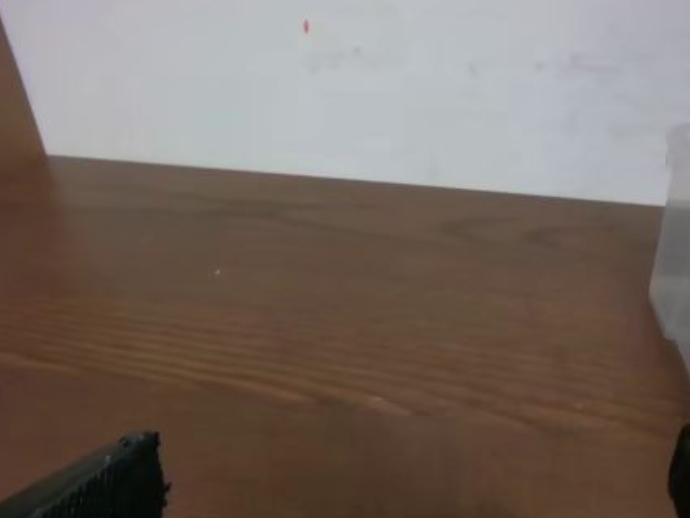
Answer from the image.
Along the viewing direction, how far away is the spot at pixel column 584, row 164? I'd estimate 56.3 centimeters.
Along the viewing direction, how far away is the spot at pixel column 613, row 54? I'd estimate 49.6 centimeters.
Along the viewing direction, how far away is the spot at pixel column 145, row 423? I'd estimate 32.3 centimeters.
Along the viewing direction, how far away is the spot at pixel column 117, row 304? I'd estimate 43.2 centimeters.
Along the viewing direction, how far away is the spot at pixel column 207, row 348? I'd estimate 38.0 centimeters.
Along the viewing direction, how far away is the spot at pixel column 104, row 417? I'd estimate 33.0 centimeters.
